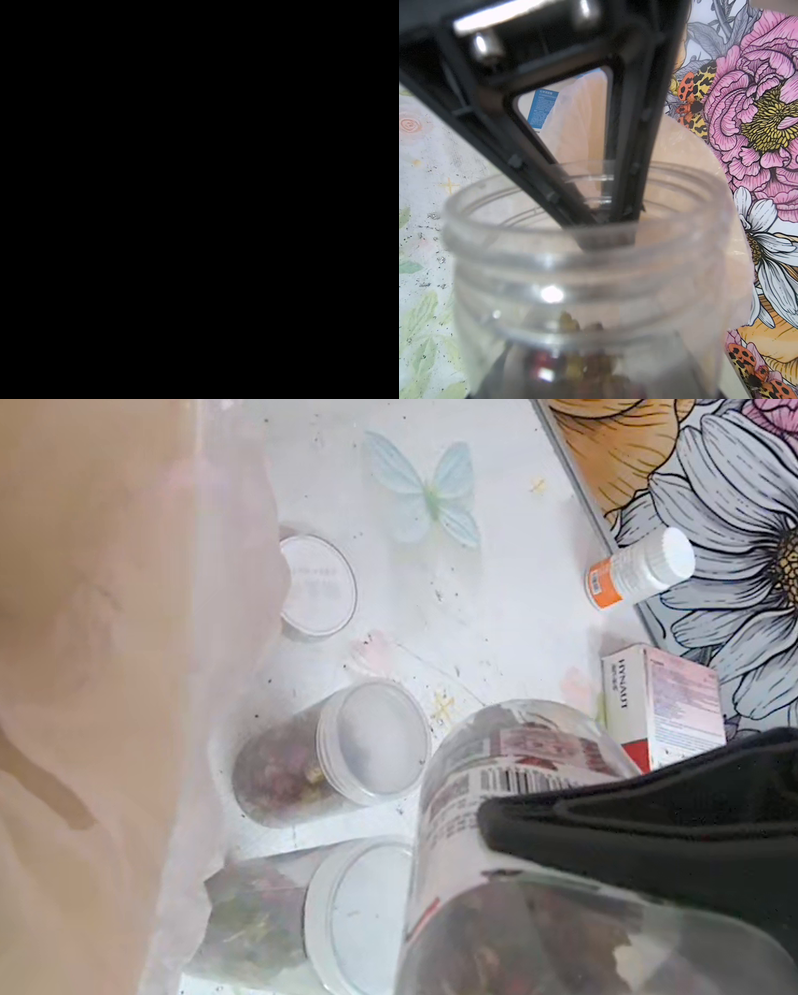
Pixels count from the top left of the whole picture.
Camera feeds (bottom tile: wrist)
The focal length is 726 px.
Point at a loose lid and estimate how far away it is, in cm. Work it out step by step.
Position in the image: (316, 586)
Edges: (318, 536), (319, 638)
Size in the image = √((319 − 318)² + (638 − 536)²) = 102 px
True size ≈ 6.4 cm
Depth = focal length × true size ÷ size in the image = 726 × 6.4 ÷ 102 = 45.6 cm
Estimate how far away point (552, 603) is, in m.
0.607
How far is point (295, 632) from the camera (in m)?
0.455
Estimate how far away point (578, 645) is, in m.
0.612
